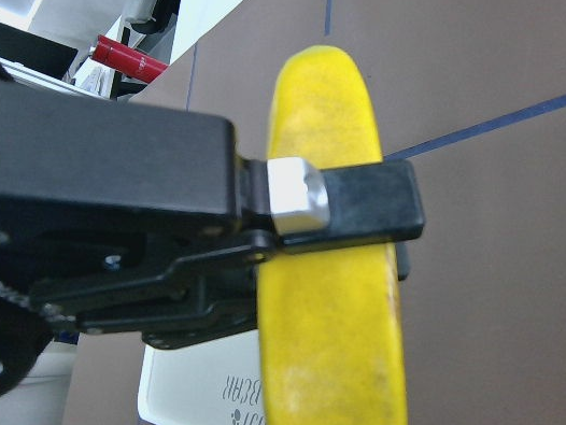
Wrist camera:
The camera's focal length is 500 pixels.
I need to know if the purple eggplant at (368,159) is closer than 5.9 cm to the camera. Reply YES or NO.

The camera can't see the purple eggplant from here.

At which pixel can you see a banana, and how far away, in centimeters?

(333,362), 11.8 cm

